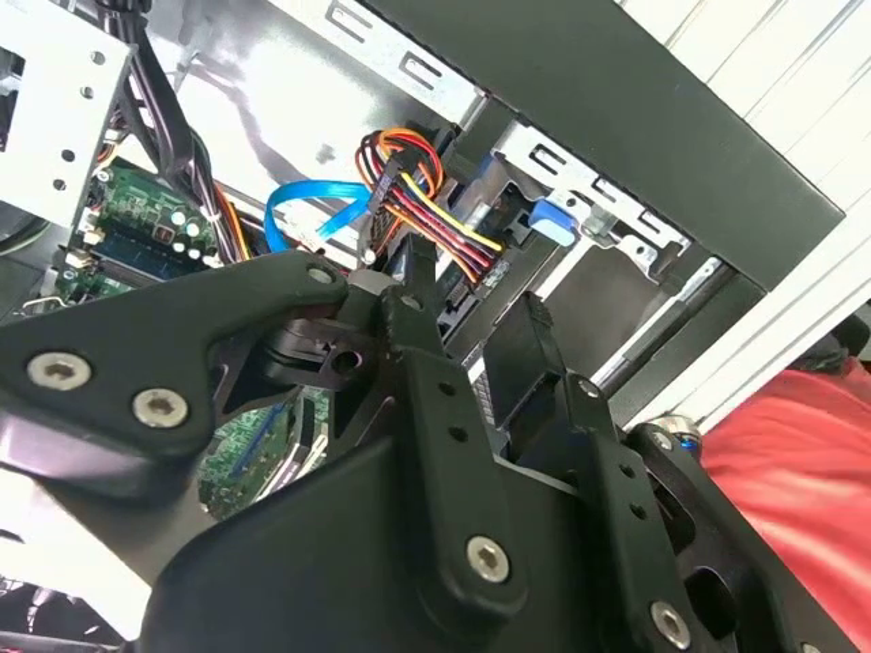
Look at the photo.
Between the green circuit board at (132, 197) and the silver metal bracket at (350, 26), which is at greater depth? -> Probably the green circuit board.
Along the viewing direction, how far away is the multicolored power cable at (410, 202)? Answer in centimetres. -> 19.0 centimetres from the camera.
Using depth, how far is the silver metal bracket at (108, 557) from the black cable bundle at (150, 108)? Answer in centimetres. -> Approximately 17.1 centimetres.
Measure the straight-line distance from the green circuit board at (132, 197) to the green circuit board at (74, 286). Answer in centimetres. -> The distance is about 7.5 centimetres.
